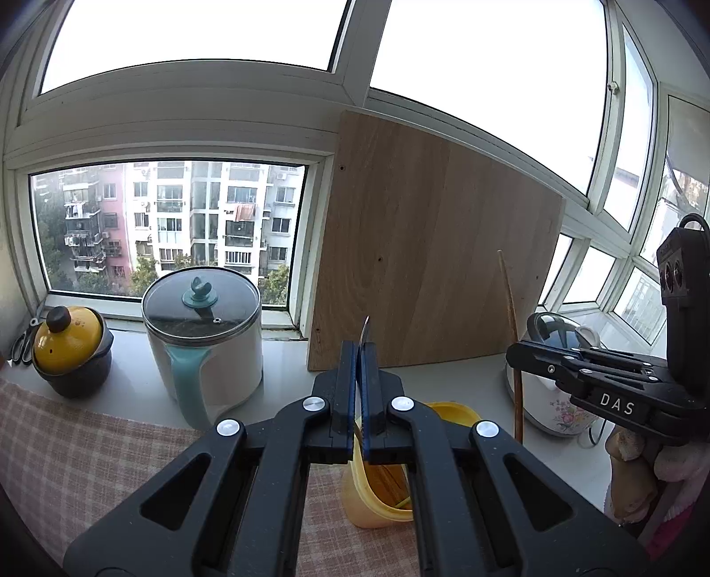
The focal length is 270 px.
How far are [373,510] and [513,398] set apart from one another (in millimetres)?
413

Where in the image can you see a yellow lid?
[71,350]

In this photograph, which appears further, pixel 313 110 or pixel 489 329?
pixel 489 329

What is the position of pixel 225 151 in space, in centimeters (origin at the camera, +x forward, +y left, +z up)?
(32.9, 18.8, 18.5)

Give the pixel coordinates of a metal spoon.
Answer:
[362, 339]

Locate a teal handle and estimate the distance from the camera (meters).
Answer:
[204,346], 0.256 meters

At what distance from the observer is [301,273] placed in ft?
1.54

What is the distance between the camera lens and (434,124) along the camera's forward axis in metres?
0.42

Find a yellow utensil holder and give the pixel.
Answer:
[377, 492]

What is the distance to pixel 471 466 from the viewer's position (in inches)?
2.41

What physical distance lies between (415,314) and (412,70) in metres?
0.45

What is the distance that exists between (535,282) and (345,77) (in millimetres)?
575

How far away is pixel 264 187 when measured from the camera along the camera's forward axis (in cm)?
42.0

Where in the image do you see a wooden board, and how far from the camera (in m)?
(421, 249), 0.420 m

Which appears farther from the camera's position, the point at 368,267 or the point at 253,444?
the point at 368,267

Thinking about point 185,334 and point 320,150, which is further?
point 320,150

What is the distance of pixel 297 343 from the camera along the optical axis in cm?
50.1

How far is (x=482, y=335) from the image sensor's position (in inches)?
21.42

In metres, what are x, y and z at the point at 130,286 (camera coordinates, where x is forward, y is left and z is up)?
(0.417, 0.459, -0.013)

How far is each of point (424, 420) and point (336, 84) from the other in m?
0.40

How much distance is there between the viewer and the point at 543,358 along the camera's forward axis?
0.457 feet

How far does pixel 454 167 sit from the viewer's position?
15.14 inches
